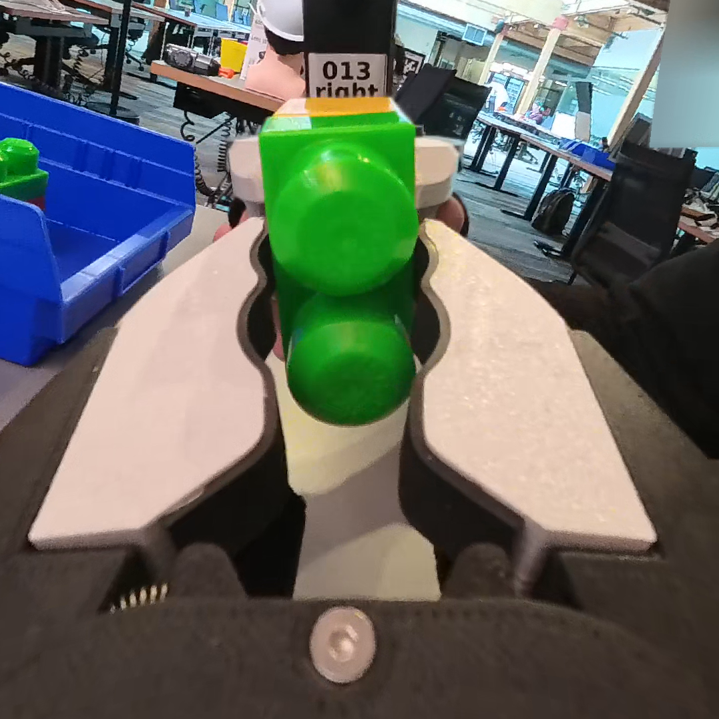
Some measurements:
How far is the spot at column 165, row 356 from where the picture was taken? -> 8.6 centimetres.
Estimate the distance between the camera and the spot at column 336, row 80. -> 25.0 centimetres.
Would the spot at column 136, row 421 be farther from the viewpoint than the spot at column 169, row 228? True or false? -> False.
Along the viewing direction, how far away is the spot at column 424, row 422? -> 7.8 centimetres.
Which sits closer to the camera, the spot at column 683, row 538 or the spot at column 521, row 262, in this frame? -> The spot at column 683, row 538.
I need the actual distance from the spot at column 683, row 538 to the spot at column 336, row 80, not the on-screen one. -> 24.9 centimetres.
